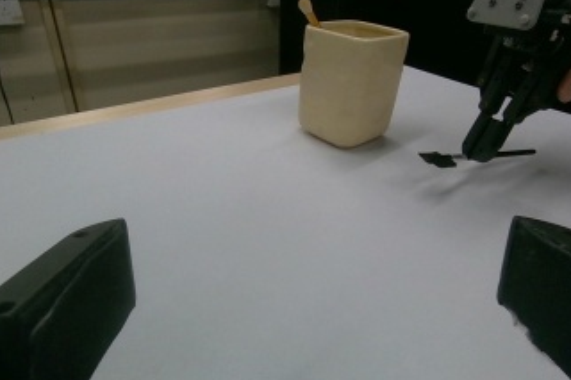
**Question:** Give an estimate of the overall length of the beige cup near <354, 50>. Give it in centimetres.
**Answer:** 14 centimetres

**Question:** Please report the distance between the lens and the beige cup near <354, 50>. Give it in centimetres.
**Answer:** 35 centimetres

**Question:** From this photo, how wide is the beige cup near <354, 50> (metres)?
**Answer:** 0.10 metres

